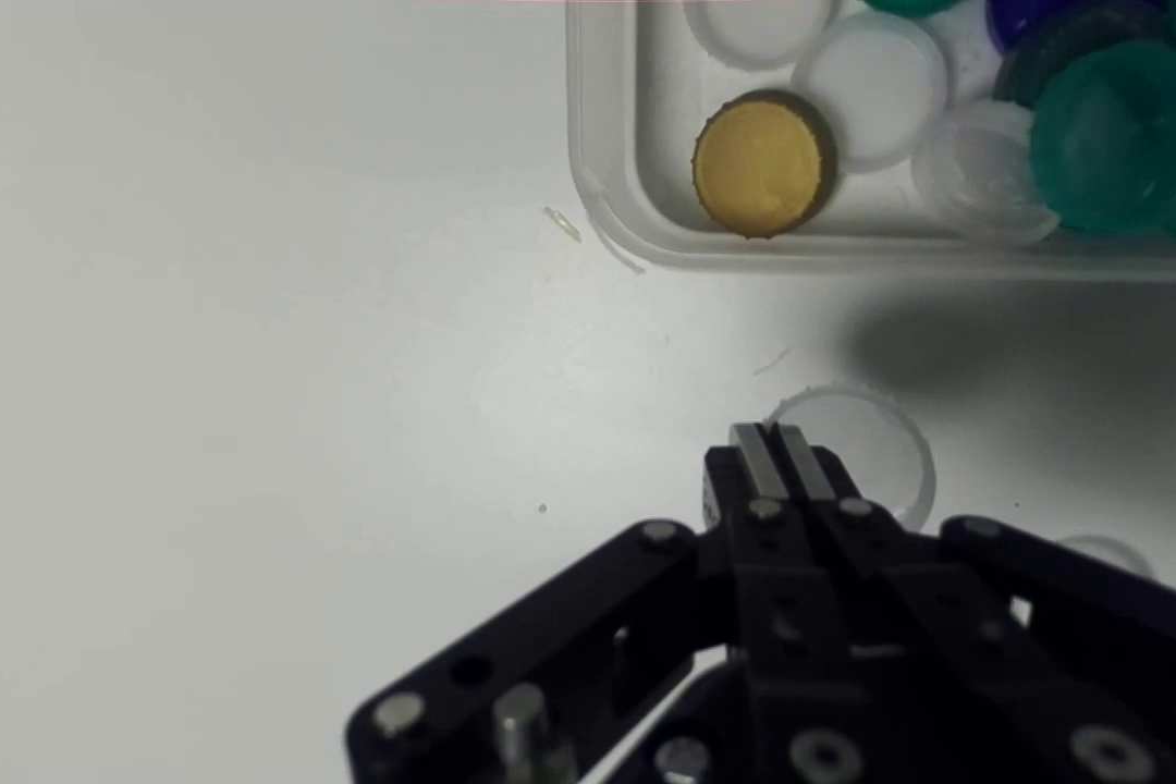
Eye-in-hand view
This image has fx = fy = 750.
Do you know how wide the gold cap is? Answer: 3.9 centimetres
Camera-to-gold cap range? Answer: 20.2 centimetres
